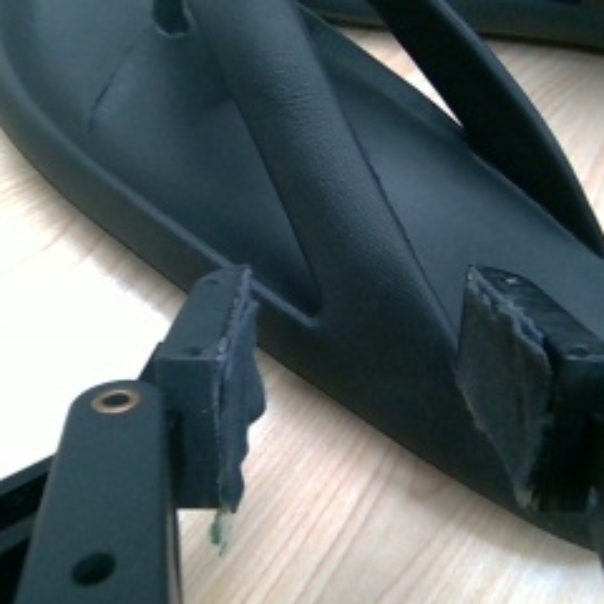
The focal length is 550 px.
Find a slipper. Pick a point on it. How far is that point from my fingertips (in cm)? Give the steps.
Where the fingertips would meet: pixel (353, 311), depth ≈ 11.2 cm
Slipper: pixel (242, 177), depth ≈ 15.6 cm
Forward = object depth - fingertip depth = 15.6 - 11.2 = 4.4 cm
Right of the fingertips ≈ -2.8 cm
Down from the fingertips ≈ -3.8 cm
Total distance = √(forward² + right² + down²) = √(4.4² + (-2.8)² + (-3.8)²) = 6.5 cm
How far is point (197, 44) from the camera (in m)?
0.185
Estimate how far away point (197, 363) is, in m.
0.073
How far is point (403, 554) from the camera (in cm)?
14.7
